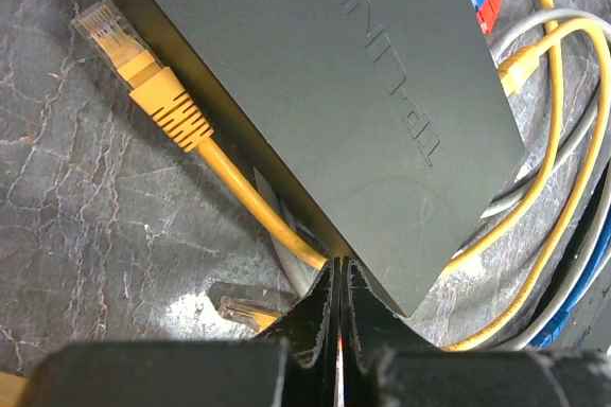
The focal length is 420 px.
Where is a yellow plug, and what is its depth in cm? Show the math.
Location: (515, 71)
Edge pixels: (507, 59), (527, 78)
Apparent span = √((527 - 507)² + (78 - 59)²) = 28 px
True span ≈ 1.3 cm
Depth = focal length × true span / apparent span = 420 × 1.3 / 28 = 19.5 cm
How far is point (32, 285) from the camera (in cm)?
12.8
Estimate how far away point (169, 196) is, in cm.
14.4
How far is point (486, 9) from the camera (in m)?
0.18
